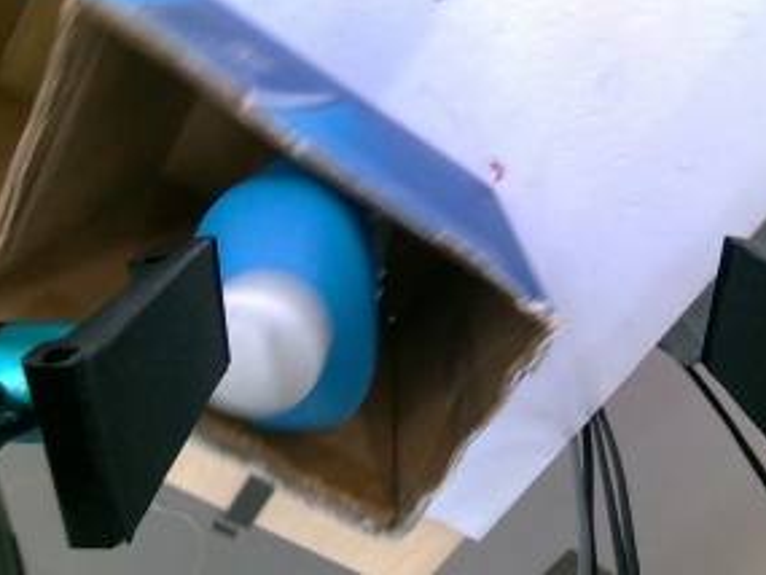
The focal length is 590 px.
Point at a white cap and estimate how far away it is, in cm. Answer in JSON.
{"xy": [278, 313], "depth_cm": 13.6}
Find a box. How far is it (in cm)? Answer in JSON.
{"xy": [111, 149], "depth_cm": 21.1}
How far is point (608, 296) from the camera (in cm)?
34.5
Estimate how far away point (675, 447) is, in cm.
114.7
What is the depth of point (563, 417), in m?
0.371
